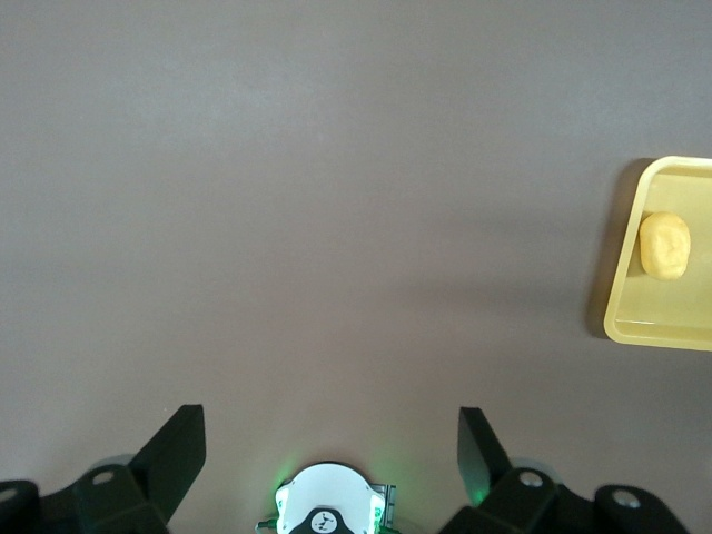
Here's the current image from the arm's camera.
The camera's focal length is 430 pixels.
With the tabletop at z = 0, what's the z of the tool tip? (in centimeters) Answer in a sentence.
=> The tips are 45.0 centimeters up.
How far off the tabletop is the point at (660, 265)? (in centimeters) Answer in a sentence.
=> It's 3.8 centimeters up.
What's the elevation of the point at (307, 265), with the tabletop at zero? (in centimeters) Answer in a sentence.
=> It's 0.0 centimeters up.
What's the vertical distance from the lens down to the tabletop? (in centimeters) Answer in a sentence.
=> It's 59.1 centimeters up.
